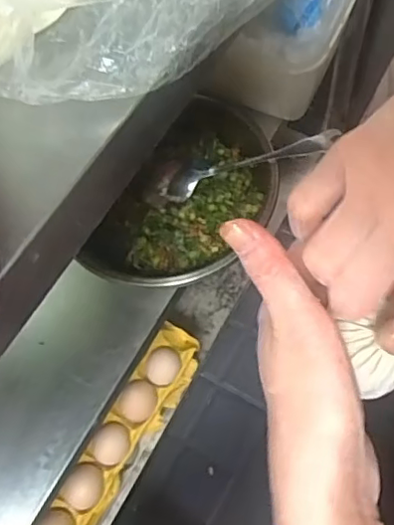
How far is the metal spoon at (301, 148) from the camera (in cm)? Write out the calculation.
Opposite edges: (159, 194), (338, 130)
Physical size parallel to the image plane ≈ 17.2 cm
Size in the image = sqrt((338 - 159)^2 + (194 - 130)^2) = 190 px
Focal length ≈ 570 px
Distance = focal length * physical size / size in the image = 570 * 17.2 / 190 = 51.6 cm
